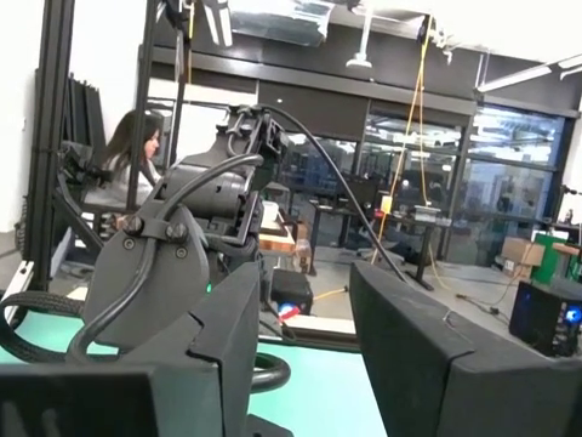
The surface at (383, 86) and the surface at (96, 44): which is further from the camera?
The surface at (383, 86) lies farther out.
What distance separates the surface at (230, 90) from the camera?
Looks like 475 cm.
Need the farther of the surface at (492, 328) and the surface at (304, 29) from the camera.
It's the surface at (304, 29).
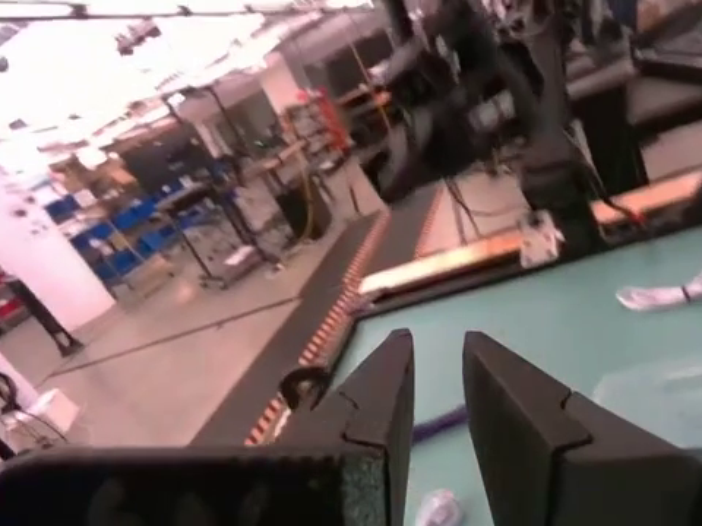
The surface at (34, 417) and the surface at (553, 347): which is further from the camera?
The surface at (34, 417) lies farther out.
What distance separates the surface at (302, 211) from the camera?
Looks like 520 cm.
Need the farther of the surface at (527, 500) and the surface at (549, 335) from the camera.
It's the surface at (549, 335).
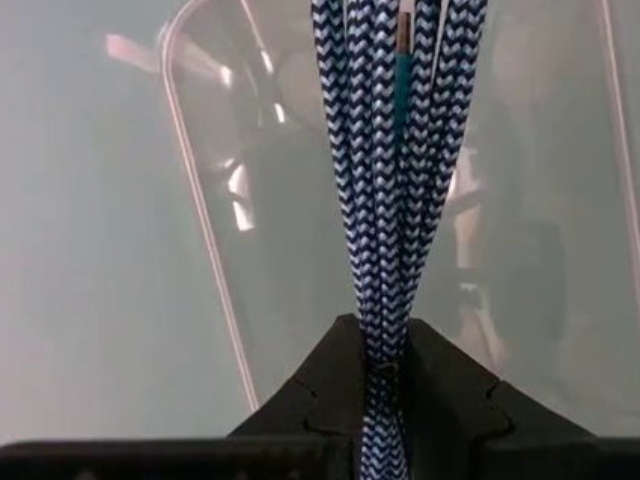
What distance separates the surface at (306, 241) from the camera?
Looks like 14 cm.
